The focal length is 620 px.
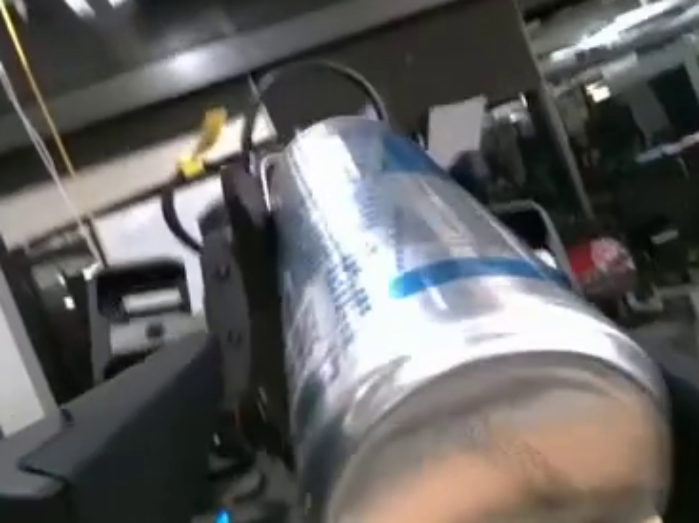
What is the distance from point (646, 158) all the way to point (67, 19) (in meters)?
2.872

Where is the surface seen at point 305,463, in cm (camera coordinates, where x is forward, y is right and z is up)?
(7.3, -0.5, -2.4)

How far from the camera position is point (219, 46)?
10.786 feet

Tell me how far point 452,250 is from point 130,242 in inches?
134.93

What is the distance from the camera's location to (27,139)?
3221 mm

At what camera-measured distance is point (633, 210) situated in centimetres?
211.2

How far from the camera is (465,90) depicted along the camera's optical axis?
3.481m

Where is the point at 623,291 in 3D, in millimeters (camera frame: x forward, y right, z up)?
(2290, 1037, -115)

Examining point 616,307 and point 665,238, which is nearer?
point 665,238

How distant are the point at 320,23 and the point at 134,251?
158.2cm

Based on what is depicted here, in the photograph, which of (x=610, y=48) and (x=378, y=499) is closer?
(x=378, y=499)

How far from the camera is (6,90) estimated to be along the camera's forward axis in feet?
10.540

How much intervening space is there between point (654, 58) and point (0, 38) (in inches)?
141.19

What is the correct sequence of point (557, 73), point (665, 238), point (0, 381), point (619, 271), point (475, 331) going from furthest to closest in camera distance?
point (557, 73) > point (0, 381) > point (619, 271) > point (665, 238) > point (475, 331)

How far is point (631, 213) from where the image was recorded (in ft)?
6.968

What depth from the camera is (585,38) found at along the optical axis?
3455mm

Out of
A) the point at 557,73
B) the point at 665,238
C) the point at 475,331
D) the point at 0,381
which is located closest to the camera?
the point at 475,331

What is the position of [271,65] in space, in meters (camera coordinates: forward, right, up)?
(3.337, -0.421, 1.066)

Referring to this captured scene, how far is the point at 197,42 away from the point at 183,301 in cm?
333.4

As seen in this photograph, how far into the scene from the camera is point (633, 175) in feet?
6.872

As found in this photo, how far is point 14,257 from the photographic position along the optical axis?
3.310 metres

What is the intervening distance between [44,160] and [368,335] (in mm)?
3620

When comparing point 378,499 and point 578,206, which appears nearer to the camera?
point 378,499
